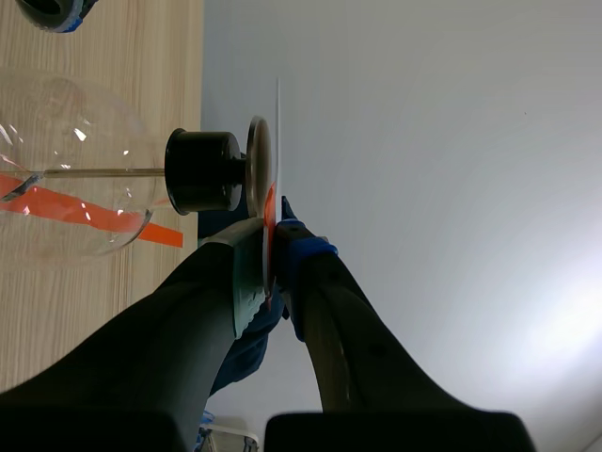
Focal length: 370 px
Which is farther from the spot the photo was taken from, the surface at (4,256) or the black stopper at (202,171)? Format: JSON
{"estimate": "surface at (4,256)"}
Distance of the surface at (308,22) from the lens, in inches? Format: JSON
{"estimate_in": 33.3}
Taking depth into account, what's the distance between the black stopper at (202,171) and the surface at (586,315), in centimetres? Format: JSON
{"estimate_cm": 167.0}
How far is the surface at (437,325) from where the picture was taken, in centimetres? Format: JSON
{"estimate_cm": 143.3}
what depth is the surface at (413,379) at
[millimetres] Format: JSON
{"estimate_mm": 60}
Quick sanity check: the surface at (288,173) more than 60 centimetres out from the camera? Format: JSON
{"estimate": true}
